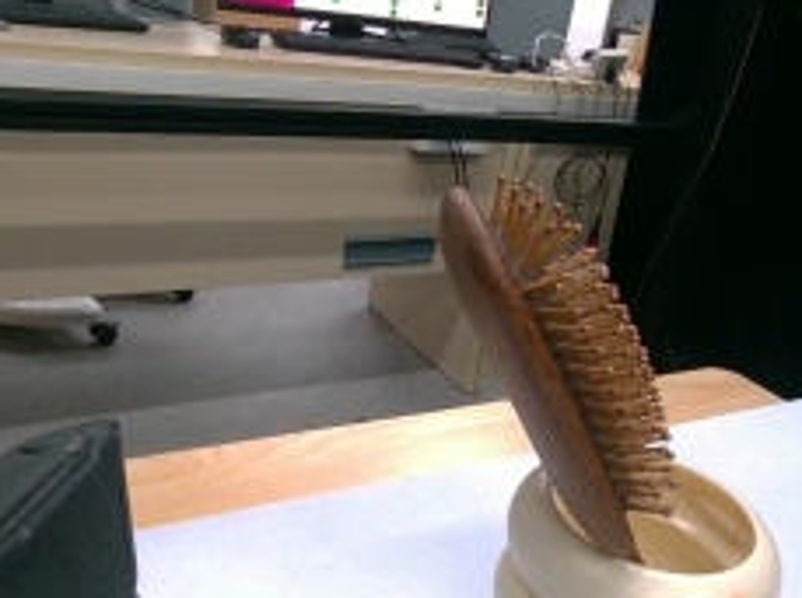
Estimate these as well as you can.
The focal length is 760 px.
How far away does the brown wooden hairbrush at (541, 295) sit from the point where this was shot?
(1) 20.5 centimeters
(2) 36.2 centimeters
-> (1) 20.5 centimeters
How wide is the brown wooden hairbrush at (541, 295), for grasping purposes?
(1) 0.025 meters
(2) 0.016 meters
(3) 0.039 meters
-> (3) 0.039 meters
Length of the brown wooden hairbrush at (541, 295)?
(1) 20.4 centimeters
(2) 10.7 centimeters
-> (2) 10.7 centimeters
